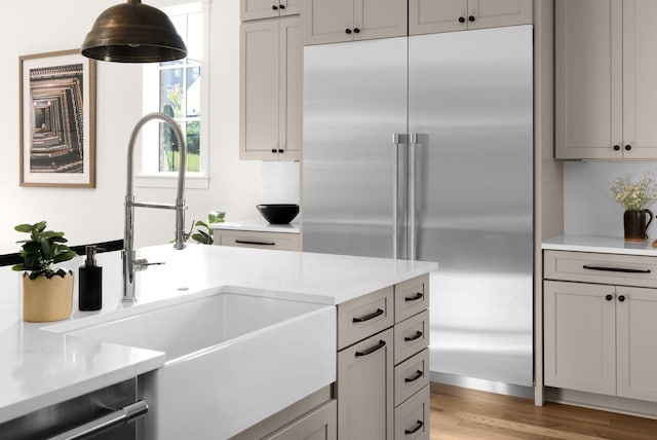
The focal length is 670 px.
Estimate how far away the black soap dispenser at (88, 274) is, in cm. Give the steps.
Endpoints: (90, 244), (90, 311)
True size ≈ 17.5 cm
Size in pixels = 311 - 244 = 67 px
Distance = focal length * true size / size in pixels = 670 * 17.5 / 67 = 175.0 cm
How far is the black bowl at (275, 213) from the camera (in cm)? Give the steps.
Endpoints: (256, 207), (299, 207)
True size ≈ 30.0 cm
Size in pixels = 299 - 256 = 43 px
Distance = focal length * true size / size in pixels = 670 * 30.0 / 43 = 467.4 cm
